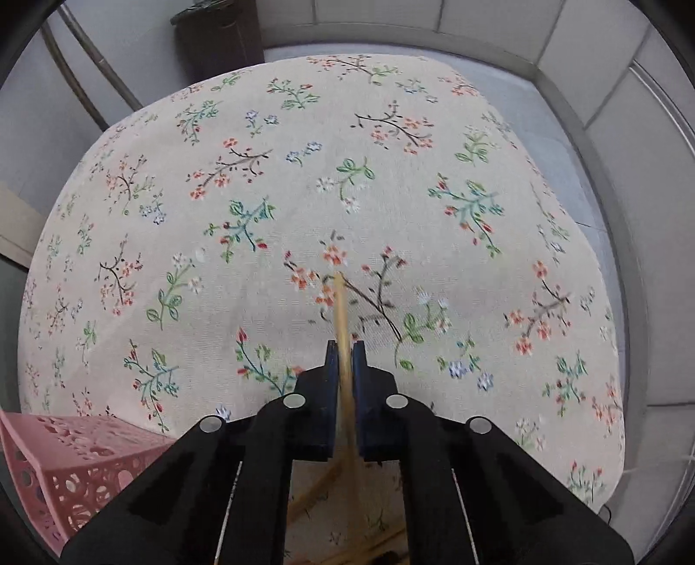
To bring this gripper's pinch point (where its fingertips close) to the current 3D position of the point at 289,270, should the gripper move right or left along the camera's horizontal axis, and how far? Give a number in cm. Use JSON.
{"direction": "left", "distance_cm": 2.9}

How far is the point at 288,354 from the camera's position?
0.418 ft

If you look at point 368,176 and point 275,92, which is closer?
point 368,176

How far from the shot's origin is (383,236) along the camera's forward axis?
0.14 metres

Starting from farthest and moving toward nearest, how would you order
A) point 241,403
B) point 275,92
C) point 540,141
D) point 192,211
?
point 540,141
point 275,92
point 192,211
point 241,403

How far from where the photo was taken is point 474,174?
0.15 meters

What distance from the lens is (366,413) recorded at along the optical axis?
76 millimetres

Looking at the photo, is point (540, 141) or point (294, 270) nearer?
point (294, 270)

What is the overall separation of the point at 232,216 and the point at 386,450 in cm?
13.9

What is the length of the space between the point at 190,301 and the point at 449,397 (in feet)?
0.48

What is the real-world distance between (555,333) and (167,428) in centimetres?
24.3

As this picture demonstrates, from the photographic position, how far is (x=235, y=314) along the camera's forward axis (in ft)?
0.43

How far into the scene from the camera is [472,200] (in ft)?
0.47

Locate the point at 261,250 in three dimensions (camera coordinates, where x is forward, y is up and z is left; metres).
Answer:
(0.136, 0.018, 0.046)

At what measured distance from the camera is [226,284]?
0.13 m

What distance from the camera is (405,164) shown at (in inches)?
5.89

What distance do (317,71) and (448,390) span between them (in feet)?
0.83

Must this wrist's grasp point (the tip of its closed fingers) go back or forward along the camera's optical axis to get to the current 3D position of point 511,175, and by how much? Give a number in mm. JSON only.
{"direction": "forward", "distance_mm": 21}

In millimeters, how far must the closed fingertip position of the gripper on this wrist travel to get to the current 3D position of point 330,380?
40

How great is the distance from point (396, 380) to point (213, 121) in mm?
224

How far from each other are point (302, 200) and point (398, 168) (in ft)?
0.20

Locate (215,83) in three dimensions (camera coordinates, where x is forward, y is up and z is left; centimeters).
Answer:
(17.8, 19.1, 12.6)

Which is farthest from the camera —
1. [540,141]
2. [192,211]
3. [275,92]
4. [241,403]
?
[540,141]

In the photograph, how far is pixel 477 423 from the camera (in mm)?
65

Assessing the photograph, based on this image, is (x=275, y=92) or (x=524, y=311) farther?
(x=275, y=92)

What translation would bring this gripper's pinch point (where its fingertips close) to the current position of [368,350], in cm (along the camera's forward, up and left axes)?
(-0.2, 0.3, -1.0)

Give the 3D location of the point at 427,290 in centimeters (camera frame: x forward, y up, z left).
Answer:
(13.1, -0.3, -4.0)
